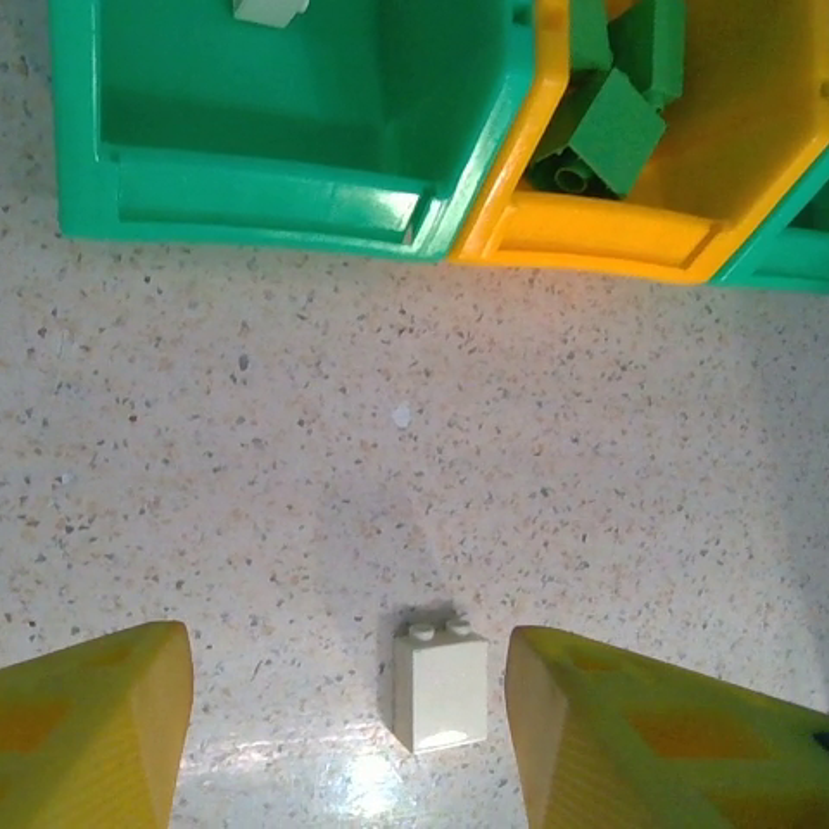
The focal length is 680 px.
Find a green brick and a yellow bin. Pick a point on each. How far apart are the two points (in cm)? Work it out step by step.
Green brick: at (646, 35), depth ≈ 25.5 cm
Yellow bin: at (750, 121), depth ≈ 24.2 cm
Offset in the image plane ≈ 5.0 cm
Depth offset = 25.5 − 24.2 = 1.3 cm
Straight-line distance = √(offset in the image plane² + depth offset²) = √(5.0² + 1.3²) = 5.2 cm
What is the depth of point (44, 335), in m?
0.208
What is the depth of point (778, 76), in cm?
23.2
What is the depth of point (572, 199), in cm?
22.5
